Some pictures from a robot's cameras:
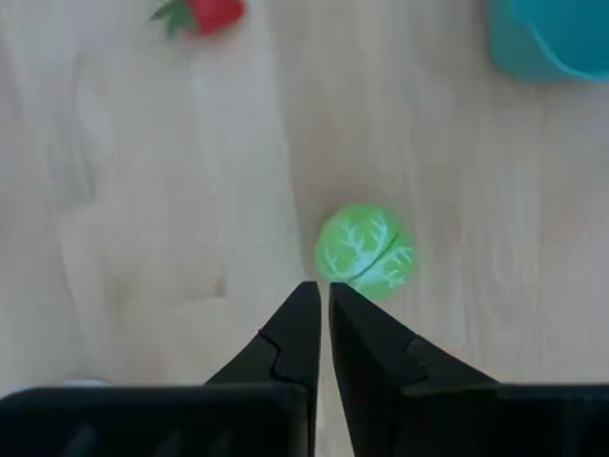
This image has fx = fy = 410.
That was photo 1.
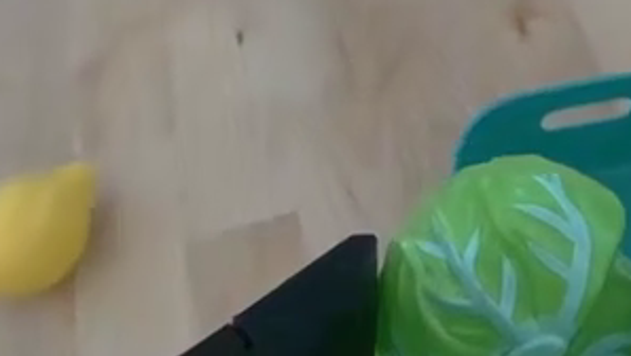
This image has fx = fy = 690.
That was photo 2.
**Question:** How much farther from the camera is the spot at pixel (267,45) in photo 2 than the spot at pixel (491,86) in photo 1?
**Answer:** 9.8cm.

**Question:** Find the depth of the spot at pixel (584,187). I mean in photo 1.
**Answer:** 23.9cm.

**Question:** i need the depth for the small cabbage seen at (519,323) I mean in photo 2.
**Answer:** 9.3cm.

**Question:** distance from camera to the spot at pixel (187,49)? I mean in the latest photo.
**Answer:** 33.5cm.

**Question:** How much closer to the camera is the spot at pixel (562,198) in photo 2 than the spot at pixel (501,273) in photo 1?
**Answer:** 15.2cm.

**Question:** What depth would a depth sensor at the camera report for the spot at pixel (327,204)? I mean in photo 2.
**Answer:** 28.9cm.

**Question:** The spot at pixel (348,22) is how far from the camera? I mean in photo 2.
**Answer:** 31.8cm.

